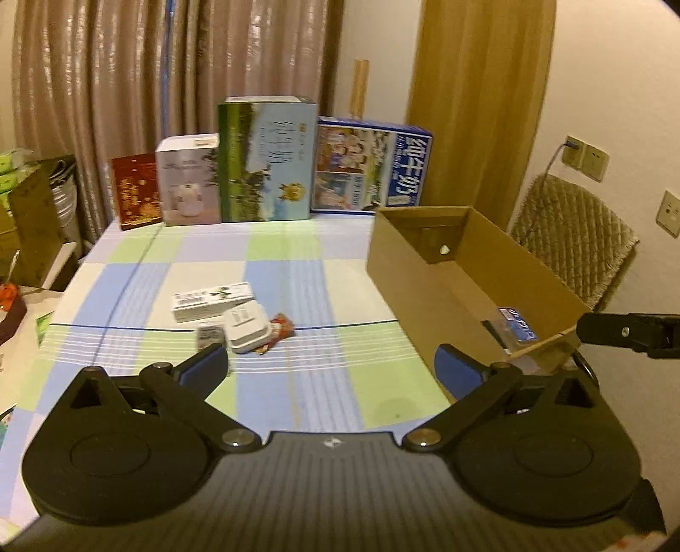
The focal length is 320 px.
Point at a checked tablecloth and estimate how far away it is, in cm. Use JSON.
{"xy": [298, 272], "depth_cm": 56.7}
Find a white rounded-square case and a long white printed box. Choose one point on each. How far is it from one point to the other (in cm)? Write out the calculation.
White rounded-square case: pixel (249, 325), depth ≈ 40.8 cm
Long white printed box: pixel (211, 299), depth ≈ 44.7 cm
Difference across the image ≈ 7.6 cm
Depth difference = 44.7 − 40.8 = 3.9 cm
Straight-line distance = √(difference across the image² + depth difference²) = √(7.6² + 3.9²) = 8.5 cm
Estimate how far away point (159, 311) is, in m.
0.445
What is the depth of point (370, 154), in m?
0.693
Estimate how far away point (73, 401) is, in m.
0.060
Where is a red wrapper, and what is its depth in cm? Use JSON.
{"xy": [281, 331], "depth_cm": 43.5}
